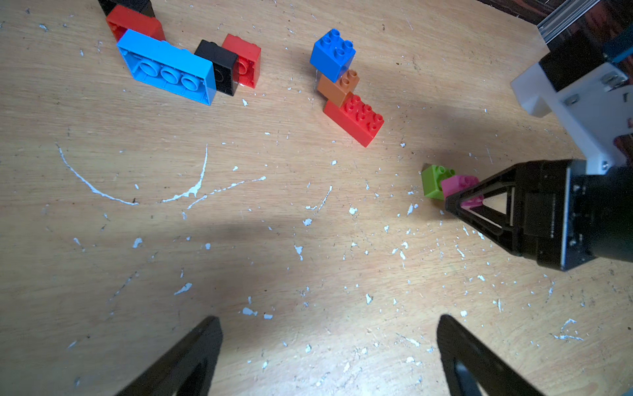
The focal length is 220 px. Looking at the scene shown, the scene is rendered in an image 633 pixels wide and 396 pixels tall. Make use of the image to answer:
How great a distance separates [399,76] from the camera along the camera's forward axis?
32.5 cm

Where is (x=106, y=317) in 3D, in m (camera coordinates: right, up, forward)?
(-0.141, -0.071, 0.143)

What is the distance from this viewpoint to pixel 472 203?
21.2 cm

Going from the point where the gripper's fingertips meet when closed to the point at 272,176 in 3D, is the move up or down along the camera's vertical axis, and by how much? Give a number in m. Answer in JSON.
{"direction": "up", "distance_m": 0.072}

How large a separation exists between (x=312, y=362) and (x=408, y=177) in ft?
0.676

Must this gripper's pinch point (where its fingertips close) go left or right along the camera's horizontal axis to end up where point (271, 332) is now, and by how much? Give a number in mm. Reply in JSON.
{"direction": "left", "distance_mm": 41}

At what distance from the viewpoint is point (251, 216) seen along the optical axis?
0.193 m

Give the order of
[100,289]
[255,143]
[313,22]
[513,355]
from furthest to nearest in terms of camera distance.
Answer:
[313,22] → [513,355] → [255,143] → [100,289]

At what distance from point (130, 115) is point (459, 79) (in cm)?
45.6

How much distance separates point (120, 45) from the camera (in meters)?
0.170

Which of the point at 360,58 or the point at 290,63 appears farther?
the point at 360,58

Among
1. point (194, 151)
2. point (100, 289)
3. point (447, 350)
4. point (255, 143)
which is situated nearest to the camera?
point (447, 350)

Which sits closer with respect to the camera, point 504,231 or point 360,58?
point 504,231

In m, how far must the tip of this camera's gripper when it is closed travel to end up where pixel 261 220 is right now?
0.119

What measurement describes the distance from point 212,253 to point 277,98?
0.533ft

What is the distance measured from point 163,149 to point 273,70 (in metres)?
0.142

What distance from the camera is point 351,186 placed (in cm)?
23.7

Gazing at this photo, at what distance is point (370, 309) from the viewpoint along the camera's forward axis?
7.95 inches

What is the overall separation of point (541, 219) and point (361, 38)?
1.009 feet

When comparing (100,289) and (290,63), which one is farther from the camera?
(290,63)

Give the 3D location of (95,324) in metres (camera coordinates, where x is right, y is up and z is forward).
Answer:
(-0.146, -0.073, 0.141)

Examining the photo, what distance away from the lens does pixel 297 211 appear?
0.685ft

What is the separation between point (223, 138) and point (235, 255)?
0.102 meters

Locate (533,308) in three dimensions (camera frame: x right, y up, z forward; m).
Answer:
(0.254, -0.122, 0.268)

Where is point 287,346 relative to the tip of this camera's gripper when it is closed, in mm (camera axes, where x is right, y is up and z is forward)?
(-28, -55, 76)

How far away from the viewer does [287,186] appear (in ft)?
0.699

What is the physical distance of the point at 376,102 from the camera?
0.292 meters
